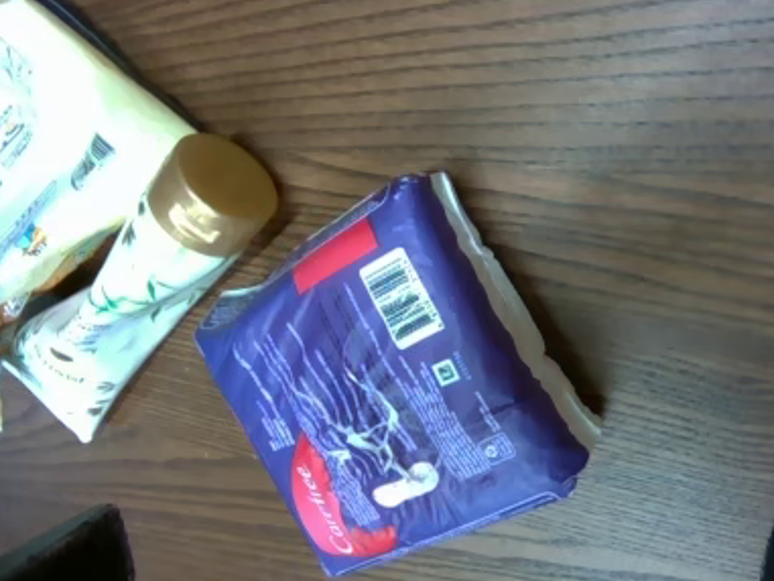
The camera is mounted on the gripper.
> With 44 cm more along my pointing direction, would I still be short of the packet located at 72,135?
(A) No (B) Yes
A
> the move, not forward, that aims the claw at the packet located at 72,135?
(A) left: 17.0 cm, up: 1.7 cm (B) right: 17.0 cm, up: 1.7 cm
A
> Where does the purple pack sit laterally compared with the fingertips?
left: 1.1 cm
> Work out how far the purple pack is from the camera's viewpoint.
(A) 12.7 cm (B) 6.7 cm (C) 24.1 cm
C
